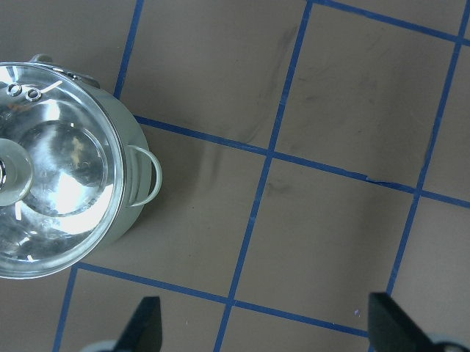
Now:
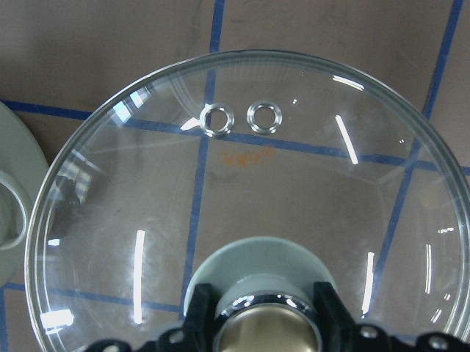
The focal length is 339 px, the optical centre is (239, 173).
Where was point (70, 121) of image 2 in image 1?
[171, 133]
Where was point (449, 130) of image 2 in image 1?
[444, 170]
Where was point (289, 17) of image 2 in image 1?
[338, 81]
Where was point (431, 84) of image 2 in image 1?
[431, 136]
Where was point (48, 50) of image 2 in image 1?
[167, 83]
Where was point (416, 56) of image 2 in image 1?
[420, 116]
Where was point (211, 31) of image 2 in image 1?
[284, 84]
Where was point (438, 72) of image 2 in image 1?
[435, 128]
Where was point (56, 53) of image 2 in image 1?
[173, 85]
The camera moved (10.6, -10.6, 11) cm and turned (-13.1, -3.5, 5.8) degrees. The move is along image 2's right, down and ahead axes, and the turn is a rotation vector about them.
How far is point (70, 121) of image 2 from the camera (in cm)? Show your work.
Match in image 1: (171, 133)
Lens distortion: small
With the camera's turn undone = (171, 133) rotated by (13.1, 3.5, -5.8) degrees = (181, 58)
Parallax in x = 181 - 70 = 111 px
Pixels from centre = 181 - 239 = -58 px
Depth = (focal length * move right - pixels from centre * move ahead) / parallax = (339 * 10.6 - (-58) * 11) / 111 = (3593.4 - (-638)) / 111 = 4231.4 / 111 = 38.1 cm
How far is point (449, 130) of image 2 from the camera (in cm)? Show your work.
Match in image 1: (444, 170)
Lens distortion: small
With the camera's turn undone = (444, 170) rotated by (13.1, 3.5, -5.8) degrees = (476, 65)
Parallax in y = 65 - 130 = -65 px
Pixels from centre = 65 - 173 = -108 px
Depth = (focal length * move down - pixels from centre * move ahead) / parallax = (339 * (-10.6) - (-108) * 11) / (-65) = (-3593.4 - (-1188)) / (-65) = -2405.4 / (-65) = 37.0 cm
